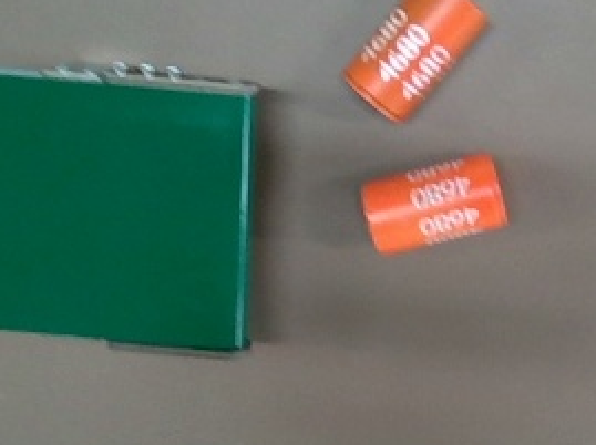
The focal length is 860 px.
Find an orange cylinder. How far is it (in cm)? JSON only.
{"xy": [430, 29], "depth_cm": 47.9}
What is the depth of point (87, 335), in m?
0.500
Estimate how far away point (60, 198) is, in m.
0.476
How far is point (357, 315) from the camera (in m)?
0.572
